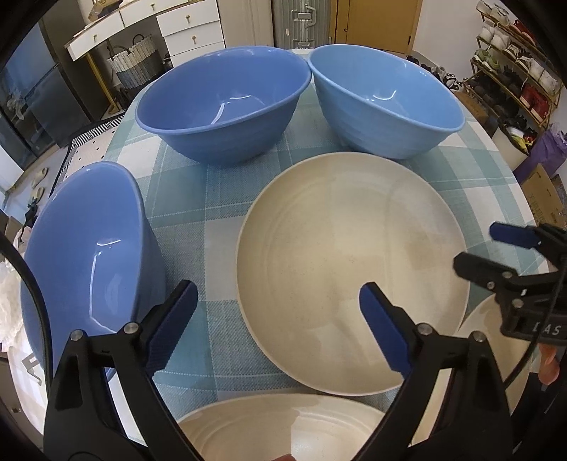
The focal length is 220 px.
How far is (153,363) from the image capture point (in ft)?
0.196

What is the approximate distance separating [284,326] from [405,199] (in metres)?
0.184

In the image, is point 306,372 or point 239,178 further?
point 239,178

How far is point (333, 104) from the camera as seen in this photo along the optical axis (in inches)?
7.26

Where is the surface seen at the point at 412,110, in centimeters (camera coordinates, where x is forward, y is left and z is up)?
(23.1, -18.7, 15.6)

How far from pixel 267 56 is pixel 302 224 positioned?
22.1 cm

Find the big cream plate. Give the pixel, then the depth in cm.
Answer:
[351, 269], 18.8 cm

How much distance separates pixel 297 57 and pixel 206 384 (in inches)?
13.66

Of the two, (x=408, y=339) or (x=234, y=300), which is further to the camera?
(x=234, y=300)

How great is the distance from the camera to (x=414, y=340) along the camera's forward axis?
0.060m

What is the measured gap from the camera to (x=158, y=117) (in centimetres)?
20.5

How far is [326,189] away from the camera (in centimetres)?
22.0

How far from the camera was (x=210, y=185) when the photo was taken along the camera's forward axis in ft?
0.788

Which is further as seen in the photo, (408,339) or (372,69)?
(372,69)

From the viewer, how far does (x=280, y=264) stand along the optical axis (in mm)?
195

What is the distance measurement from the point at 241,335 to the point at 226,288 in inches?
1.79

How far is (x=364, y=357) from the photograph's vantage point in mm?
151

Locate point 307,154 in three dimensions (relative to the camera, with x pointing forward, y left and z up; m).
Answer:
(0.253, -0.035, 0.082)
